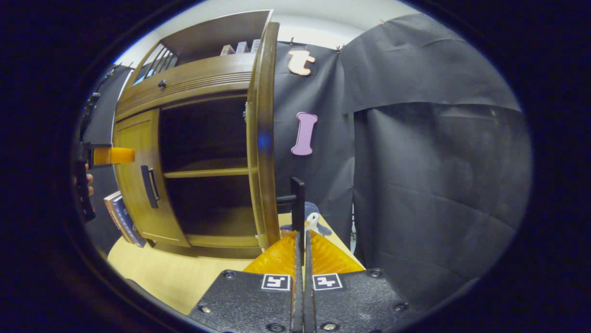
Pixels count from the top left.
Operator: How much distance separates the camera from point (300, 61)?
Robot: Depth: 87.2 cm.
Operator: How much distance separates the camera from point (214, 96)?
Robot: Depth: 31.9 cm.
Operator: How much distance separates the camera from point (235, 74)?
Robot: Depth: 30.9 cm.
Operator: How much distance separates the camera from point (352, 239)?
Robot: Depth: 116.1 cm.
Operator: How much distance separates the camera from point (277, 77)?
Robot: Depth: 88.8 cm.
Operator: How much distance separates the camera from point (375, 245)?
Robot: Depth: 66.2 cm.
